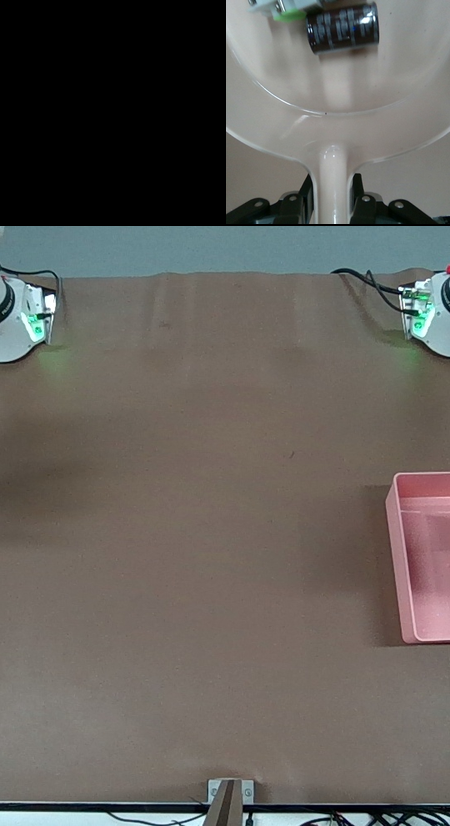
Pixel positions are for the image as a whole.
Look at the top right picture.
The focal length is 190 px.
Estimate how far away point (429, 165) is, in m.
0.473
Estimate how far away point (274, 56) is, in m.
0.166
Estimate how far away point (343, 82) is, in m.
0.169
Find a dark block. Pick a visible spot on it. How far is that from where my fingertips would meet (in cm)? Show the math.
Where the fingertips would meet: at (333, 190), depth ≈ 16.4 cm
Dark block: at (343, 33), depth ≈ 14.6 cm
Forward = object depth − fingertip depth = 14.6 − 16.4 = -1.8 cm
Right of the fingertips ≈ 0.9 cm
Down from the fingertips ≈ -12.9 cm
Total distance = √(forward² + right² + down²) = √((-1.8)² + 0.9² + (-12.9)²) = 13.1 cm
